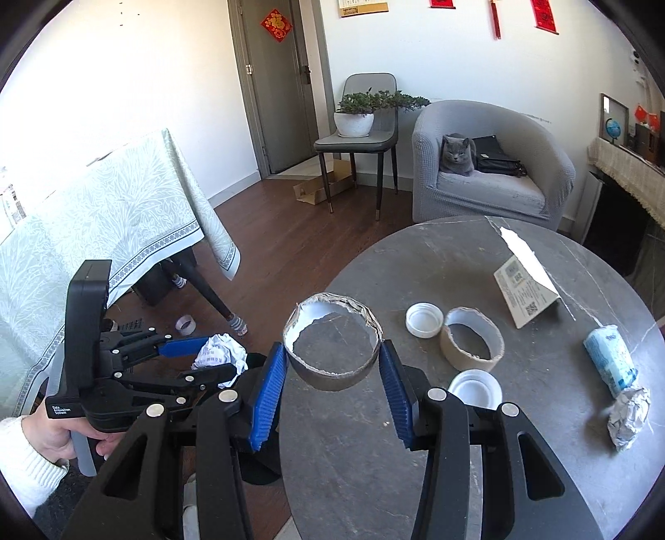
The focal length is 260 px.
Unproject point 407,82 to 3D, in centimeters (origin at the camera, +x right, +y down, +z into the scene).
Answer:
(45.0, -116.9, 112.6)

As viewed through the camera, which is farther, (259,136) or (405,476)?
(259,136)

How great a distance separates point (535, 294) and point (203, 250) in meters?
1.54

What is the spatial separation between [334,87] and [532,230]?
64.73 inches

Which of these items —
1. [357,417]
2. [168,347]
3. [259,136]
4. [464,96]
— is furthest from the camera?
[259,136]

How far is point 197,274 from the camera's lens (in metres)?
0.68

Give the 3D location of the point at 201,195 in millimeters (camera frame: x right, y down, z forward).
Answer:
(-302, -197, 515)

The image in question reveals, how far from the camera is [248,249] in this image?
51.19 inches

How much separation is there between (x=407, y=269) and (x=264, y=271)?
38.01 inches

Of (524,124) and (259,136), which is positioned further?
(259,136)

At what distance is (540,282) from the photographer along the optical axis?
0.14 m

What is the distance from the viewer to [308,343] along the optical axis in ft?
0.45

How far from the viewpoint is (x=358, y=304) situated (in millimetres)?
132

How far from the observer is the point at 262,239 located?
4.445ft

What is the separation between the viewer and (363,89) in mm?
1208

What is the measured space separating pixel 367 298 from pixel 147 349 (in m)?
0.22

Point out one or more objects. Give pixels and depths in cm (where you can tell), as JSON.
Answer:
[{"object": "paper ball", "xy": [220, 357], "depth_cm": 21.1}, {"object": "blue-white packet", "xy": [610, 360]}, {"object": "foil ball", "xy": [630, 417]}, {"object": "torn cardboard tape ring", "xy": [332, 353]}, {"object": "clothed table", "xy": [104, 216]}, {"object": "folded card", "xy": [526, 286], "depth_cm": 18.3}]

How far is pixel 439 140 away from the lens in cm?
83.4
